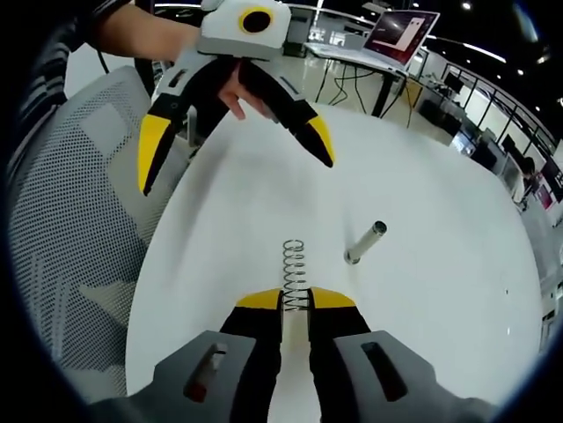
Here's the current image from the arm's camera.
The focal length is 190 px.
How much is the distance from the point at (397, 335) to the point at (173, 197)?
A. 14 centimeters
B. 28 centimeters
B
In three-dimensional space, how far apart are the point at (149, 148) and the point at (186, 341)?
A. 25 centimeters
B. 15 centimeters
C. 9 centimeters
B
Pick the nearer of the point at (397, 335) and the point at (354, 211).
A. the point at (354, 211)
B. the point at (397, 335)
B
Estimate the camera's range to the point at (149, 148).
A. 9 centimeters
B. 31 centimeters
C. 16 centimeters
A
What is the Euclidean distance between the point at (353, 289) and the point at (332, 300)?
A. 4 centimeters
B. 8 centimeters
B
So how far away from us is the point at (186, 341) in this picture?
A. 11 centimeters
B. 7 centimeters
A
